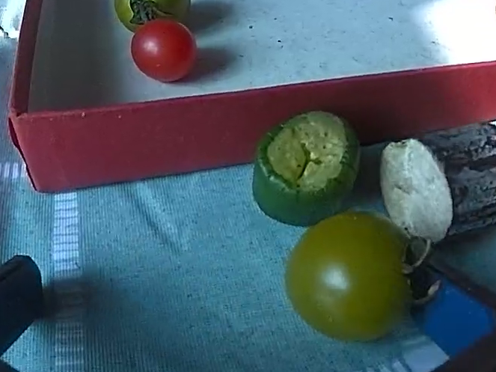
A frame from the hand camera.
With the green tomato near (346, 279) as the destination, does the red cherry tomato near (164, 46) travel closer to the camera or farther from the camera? closer
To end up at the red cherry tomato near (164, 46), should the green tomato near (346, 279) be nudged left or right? left
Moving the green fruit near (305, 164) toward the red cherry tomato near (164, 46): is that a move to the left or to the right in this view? left
